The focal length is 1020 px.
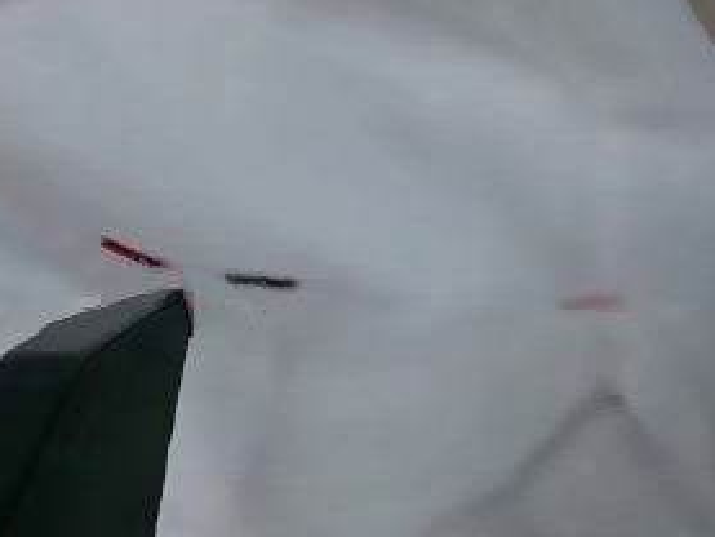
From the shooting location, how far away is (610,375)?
0.142m

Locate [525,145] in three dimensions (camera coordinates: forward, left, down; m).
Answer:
(0.160, -0.027, -0.020)

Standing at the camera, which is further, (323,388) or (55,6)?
(55,6)

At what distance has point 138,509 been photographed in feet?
0.286

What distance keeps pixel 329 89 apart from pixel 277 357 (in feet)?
0.157

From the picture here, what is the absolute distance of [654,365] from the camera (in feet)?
0.459

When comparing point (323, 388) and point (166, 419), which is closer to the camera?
point (166, 419)

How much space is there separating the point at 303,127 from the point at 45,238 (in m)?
0.052

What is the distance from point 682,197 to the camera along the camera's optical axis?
14.9cm

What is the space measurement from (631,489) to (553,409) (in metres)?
0.016

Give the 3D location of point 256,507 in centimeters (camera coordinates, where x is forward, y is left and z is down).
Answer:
(15.4, 1.5, 3.6)

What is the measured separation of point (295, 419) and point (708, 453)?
0.200ft

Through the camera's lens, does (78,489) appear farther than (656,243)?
No

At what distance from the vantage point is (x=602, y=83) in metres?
0.161

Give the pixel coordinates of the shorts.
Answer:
(251, 166)

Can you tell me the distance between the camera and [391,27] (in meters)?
0.176

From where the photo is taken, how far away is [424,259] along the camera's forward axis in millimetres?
159

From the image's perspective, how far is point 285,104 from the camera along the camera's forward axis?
0.587 feet
